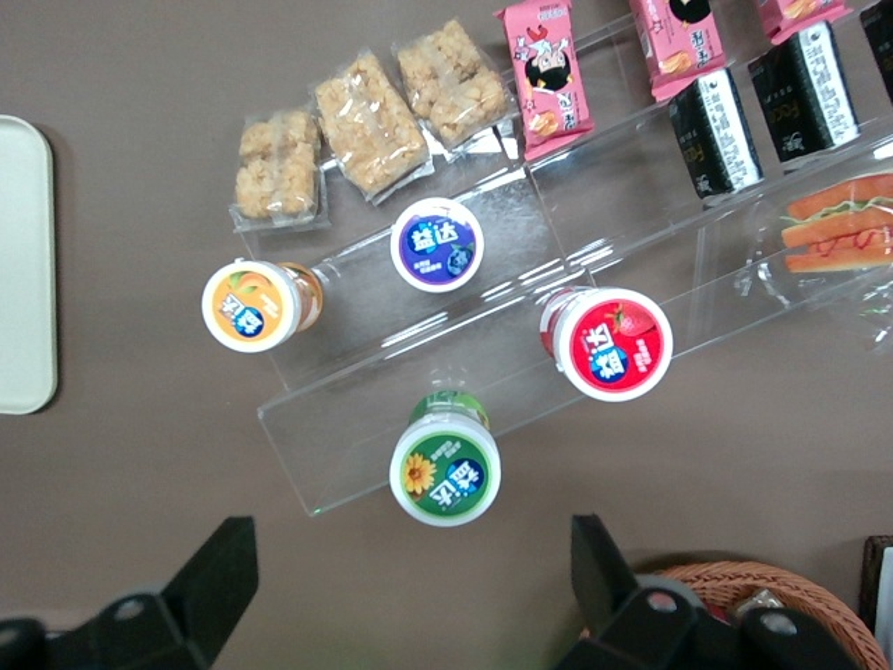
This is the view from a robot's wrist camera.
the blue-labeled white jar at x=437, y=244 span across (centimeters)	5.4
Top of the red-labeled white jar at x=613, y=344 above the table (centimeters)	23.3
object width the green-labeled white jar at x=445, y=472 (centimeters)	5.2
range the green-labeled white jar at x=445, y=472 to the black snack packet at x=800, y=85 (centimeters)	32.2
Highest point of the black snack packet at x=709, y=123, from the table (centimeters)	14.3
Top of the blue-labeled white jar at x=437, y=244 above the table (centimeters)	17.0
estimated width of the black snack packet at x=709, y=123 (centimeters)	4.4
